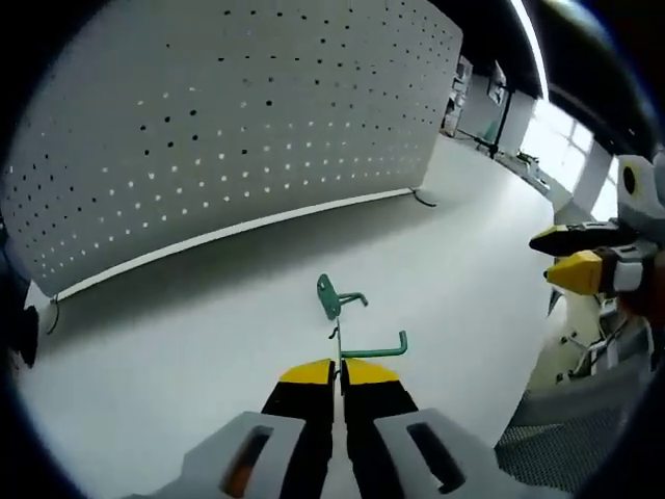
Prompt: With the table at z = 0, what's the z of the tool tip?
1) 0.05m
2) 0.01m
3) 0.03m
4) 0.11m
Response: 1

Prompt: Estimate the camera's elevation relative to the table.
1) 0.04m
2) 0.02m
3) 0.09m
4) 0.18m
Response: 4

